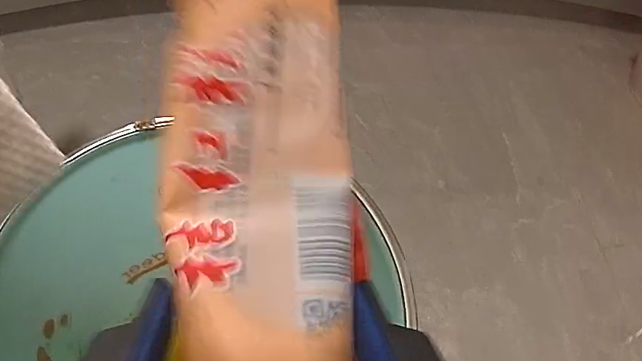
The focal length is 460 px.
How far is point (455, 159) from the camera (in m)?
0.78
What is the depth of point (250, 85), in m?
0.13
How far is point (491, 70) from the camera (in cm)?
94.5
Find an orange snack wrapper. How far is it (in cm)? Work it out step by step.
Position in the image: (253, 154)
Edges: (159, 189), (349, 188)
Size in the image = √((349 − 159)² + (189 − 188)²) = 190 px
Real size ≈ 5.2 cm
Distance = focal length × real size / size in the image = 460 × 5.2 / 190 = 12.6 cm
